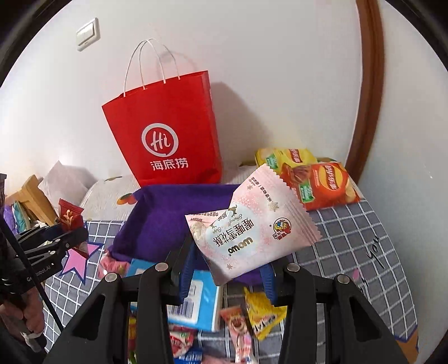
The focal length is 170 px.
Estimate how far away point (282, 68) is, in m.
0.344
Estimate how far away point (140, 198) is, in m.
0.387
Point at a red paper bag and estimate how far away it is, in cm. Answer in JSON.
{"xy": [162, 124], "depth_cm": 31.3}
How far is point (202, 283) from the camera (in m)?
0.201
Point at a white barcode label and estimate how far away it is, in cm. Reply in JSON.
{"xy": [187, 312], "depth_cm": 17.1}
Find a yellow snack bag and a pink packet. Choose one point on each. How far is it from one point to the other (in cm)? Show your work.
Yellow snack bag: at (265, 316), depth ~ 17.5 cm
Pink packet: at (265, 224), depth ~ 8.2 cm
Difference across the image ~ 15.0 cm
Depth difference = 17.5 - 8.2 = 9.3 cm
Distance = sqrt(difference across the image**2 + depth difference**2) = sqrt(15.0**2 + 9.3**2) = 17.6 cm
